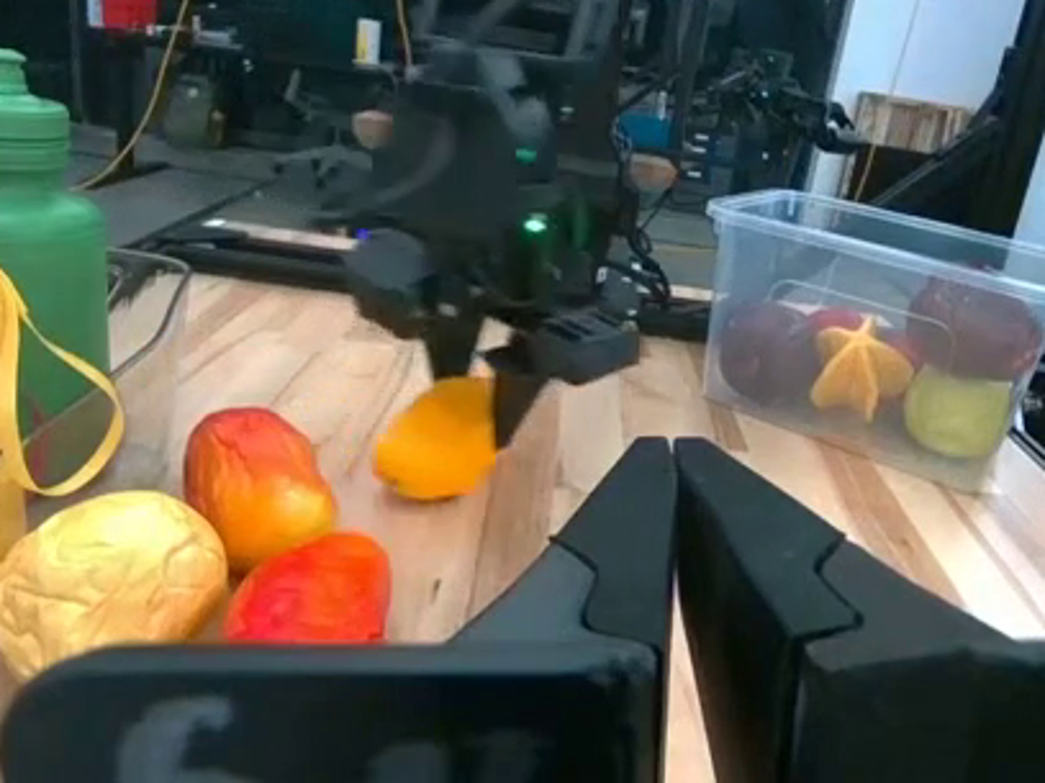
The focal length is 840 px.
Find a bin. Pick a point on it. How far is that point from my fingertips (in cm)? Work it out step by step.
Where the fingertips would meet: at (681, 475), depth: about 11.0 cm
Bin: at (887, 311), depth: about 55.2 cm
Ahead = object depth - fingertip depth = 55.2 - 11.0 = 44.2 cm
Right of the fingertips: about 17.8 cm
Down from the fingertips: about -3.1 cm
Straight-line distance = sqrt(ahead^2 + right^2 + down^2) = sqrt(44.2^2 + 17.8^2 + (-3.1)^2) = 47.8 cm
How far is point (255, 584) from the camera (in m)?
0.296
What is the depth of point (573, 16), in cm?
37.9
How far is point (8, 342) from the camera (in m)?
0.288
